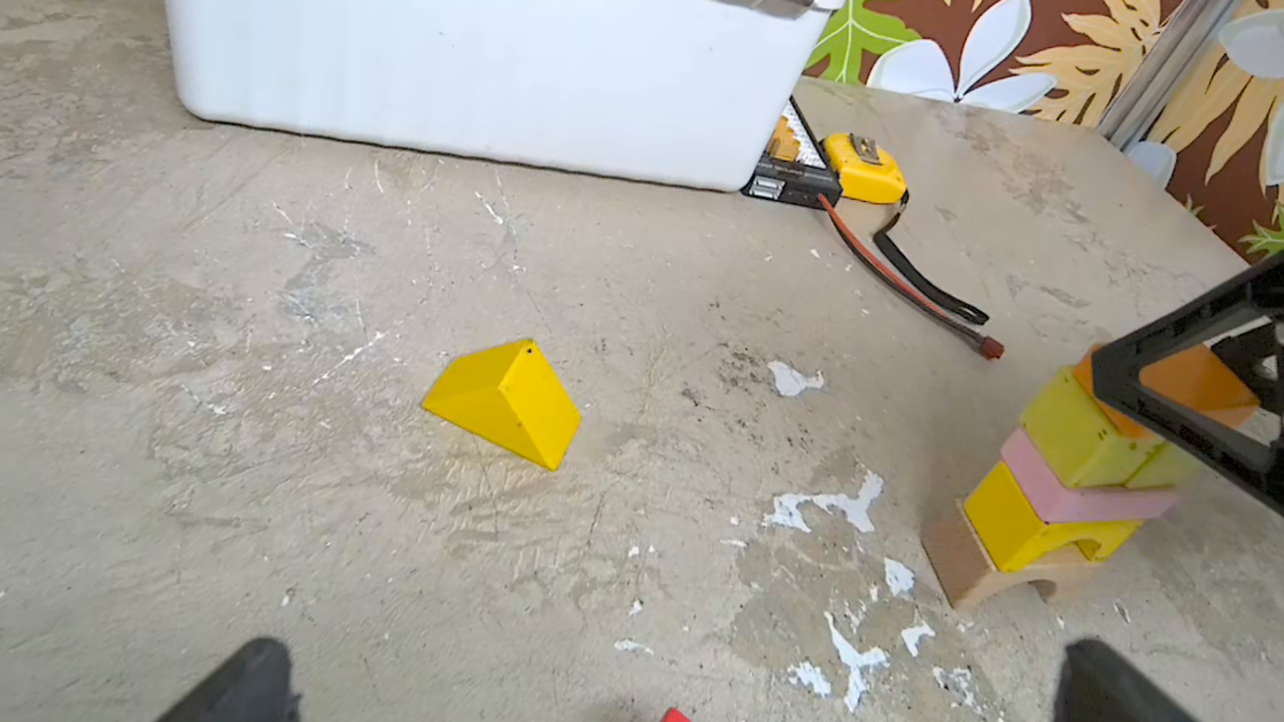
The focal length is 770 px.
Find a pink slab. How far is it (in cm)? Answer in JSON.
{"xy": [1065, 504], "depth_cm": 27.4}
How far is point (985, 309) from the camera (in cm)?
48.8
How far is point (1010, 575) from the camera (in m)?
0.299
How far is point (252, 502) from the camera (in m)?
0.252
